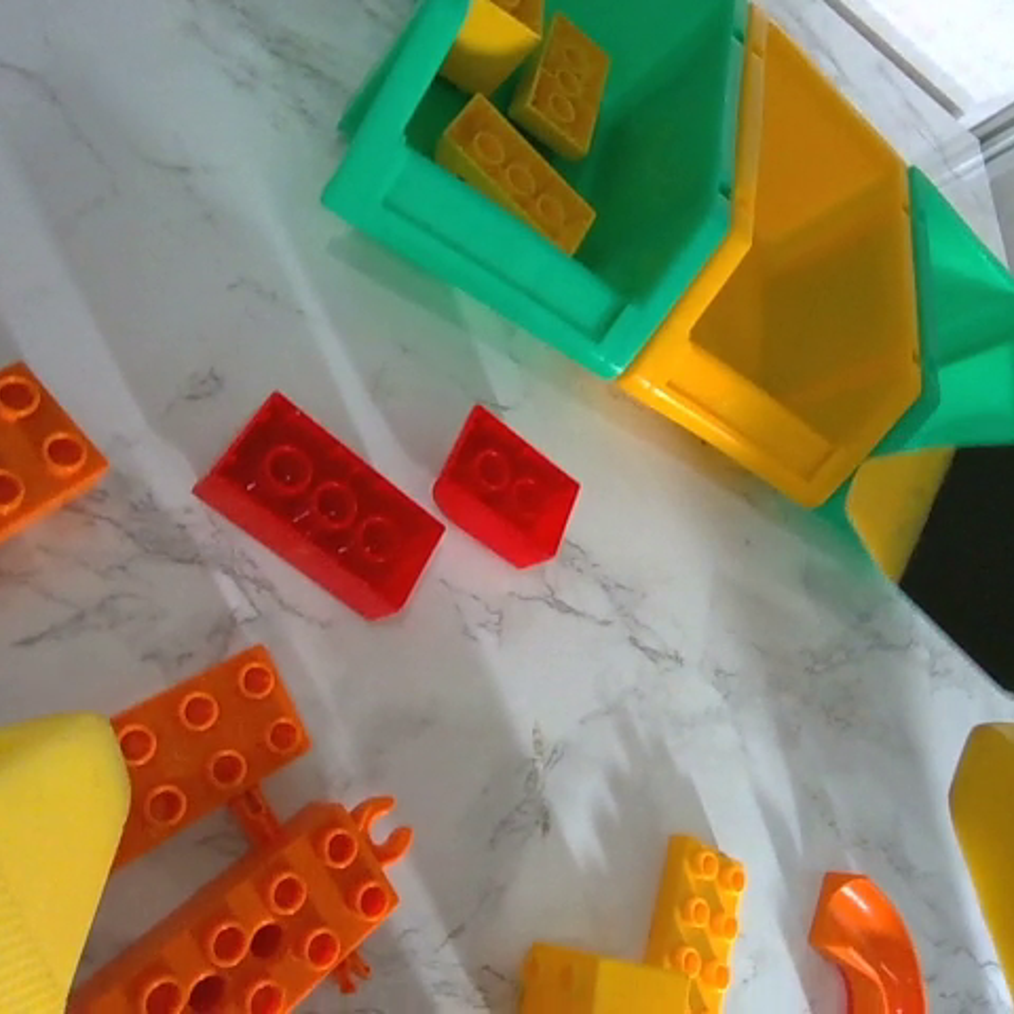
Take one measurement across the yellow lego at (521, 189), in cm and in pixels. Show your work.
True size: about 6.4 cm
Edge pixels: (452, 120), (577, 246)
Size in the image = sqrt((577 - 452)^2 + (246 - 120)^2) = 177 px
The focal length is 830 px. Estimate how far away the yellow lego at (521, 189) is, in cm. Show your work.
Distance = focal length * true size / size in the image = 830 * 6.4 / 177 = 30.0 cm
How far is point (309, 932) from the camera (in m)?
0.195
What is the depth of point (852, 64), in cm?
60.7
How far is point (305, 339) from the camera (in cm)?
26.3
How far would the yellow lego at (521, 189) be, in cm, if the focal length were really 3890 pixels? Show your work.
Distance = focal length * true size / size in the image = 3890 * 6.4 / 177 = 140.7 cm
